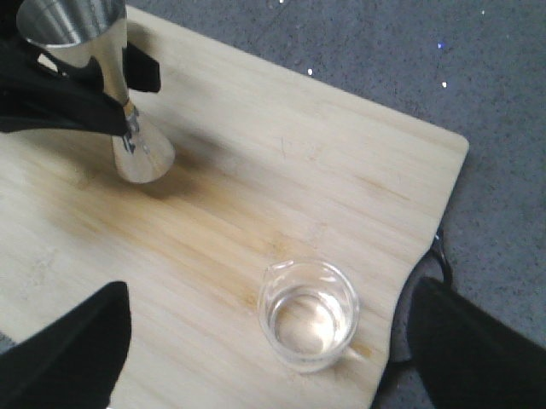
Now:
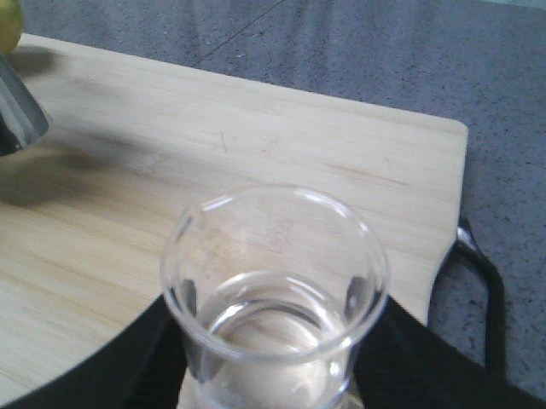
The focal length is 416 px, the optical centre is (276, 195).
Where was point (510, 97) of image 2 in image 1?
[526, 95]
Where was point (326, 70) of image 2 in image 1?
[372, 50]
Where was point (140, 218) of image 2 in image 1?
[230, 214]
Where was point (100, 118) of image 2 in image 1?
[193, 116]
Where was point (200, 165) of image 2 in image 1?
[267, 170]
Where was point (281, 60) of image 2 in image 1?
[333, 35]
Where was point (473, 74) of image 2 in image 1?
[503, 62]
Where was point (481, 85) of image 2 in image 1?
[505, 78]
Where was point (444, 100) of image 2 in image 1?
[467, 95]
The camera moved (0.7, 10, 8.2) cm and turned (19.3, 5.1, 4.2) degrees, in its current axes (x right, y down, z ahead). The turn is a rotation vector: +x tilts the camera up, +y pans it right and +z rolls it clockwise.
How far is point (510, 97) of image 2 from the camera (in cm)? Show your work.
In image 1: (526, 95)
Lens distortion: small
Without the rotation = (526, 95) rotated by (-19.3, -5.1, -4.2) degrees = (469, 223)
Shift in y = 223 - 97 = 126 px
Pixels from centre = 223 - 195 = 28 px
Depth = (focal length × move down - pixels from centre × move ahead) / shift = (416 × 10 - 28 × 8.2) / 126 = (4160 - 229.6) / 126 = 3930.4 / 126 = 31.2 cm
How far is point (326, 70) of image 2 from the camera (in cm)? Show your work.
In image 1: (372, 50)
Lens distortion: small
Without the rotation = (372, 50) rotated by (-19.3, -5.1, -4.2) degrees = (324, 192)
Shift in y = 192 - 70 = 122 px
Pixels from centre = 192 - 195 = -3 px
Depth = (focal length × move down - pixels from centre × move ahead) / shift = (416 × 10 - (-3) × 8.2) / 122 = (4160 - (-24.6)) / 122 = 4184.6 / 122 = 34.3 cm
